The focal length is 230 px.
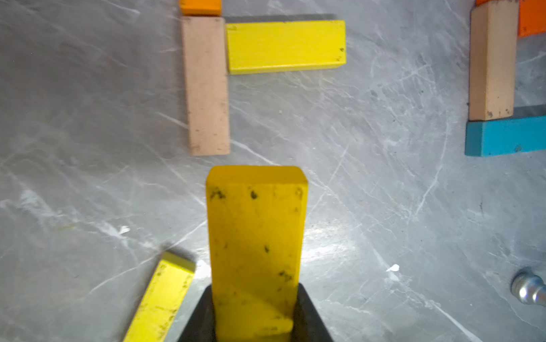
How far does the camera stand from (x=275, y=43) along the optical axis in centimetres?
16.3

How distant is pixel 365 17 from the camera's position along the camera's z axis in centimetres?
18.9

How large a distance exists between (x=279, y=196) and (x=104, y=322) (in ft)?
0.69

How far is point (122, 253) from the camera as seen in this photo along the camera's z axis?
0.17 metres

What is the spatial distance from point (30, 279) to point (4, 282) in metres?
0.02

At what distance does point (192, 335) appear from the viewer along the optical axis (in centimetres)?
6.4

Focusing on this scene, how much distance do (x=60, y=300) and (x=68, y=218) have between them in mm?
64

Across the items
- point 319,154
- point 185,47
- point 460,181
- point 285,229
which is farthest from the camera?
point 460,181

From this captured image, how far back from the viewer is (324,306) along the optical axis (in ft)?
0.72

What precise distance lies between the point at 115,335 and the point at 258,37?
0.823 ft

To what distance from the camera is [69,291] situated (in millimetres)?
168

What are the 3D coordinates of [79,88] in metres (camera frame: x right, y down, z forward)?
(-0.138, -0.056, 0.151)

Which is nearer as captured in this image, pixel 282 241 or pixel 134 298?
pixel 282 241

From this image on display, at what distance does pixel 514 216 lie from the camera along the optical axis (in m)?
0.25

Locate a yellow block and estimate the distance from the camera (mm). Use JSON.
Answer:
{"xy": [254, 221], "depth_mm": 65}

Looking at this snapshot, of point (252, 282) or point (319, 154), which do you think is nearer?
point (252, 282)

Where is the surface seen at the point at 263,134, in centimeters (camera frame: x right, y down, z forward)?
(-0.8, -2.7, 18.3)

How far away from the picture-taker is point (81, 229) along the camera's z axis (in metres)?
0.16
